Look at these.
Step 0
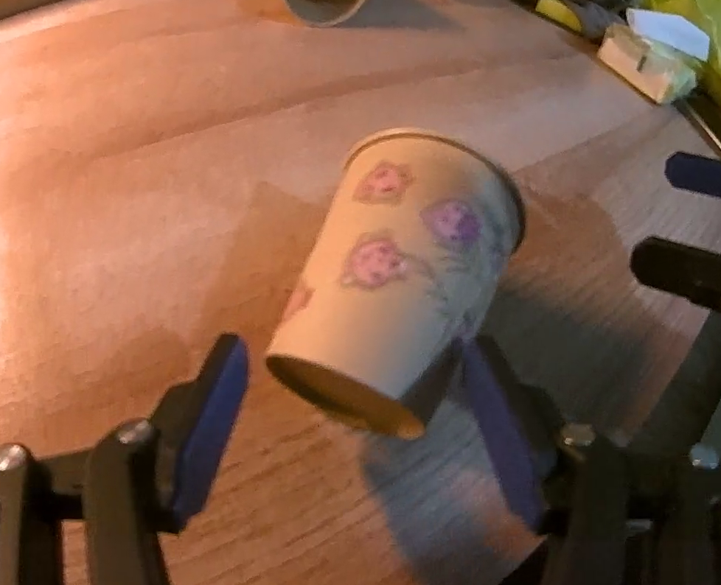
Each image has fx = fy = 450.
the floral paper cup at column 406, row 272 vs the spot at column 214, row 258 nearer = floral paper cup at column 406, row 272
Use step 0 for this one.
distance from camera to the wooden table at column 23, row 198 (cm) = 17
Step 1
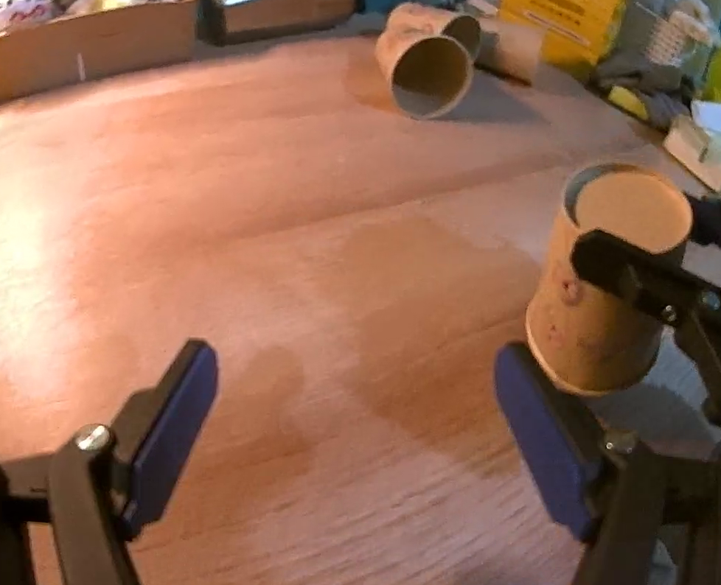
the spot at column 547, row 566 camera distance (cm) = 16
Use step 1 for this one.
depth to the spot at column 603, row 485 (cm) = 7
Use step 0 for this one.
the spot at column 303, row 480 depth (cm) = 14
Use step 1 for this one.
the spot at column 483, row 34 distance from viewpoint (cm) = 41
